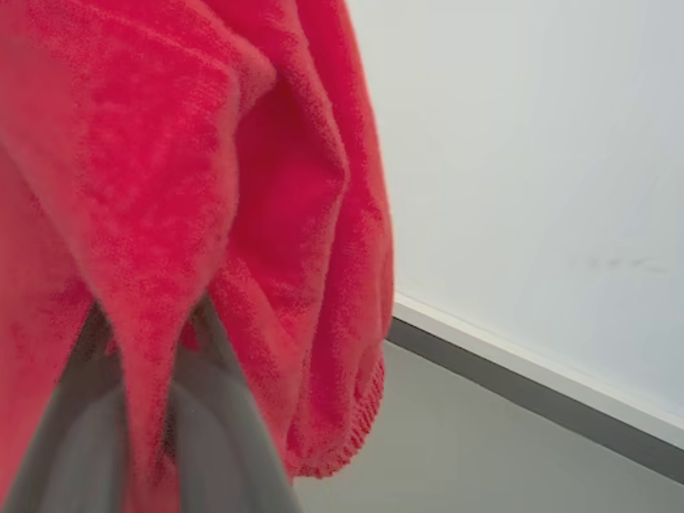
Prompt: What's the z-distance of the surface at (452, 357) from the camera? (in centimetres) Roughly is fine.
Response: 74

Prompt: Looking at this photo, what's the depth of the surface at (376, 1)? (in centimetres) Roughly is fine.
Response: 60

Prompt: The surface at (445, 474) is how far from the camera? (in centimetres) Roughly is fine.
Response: 67

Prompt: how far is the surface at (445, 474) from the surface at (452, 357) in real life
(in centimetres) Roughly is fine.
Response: 13

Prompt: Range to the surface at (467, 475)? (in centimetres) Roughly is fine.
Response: 67

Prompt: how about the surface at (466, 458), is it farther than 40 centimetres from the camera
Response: yes

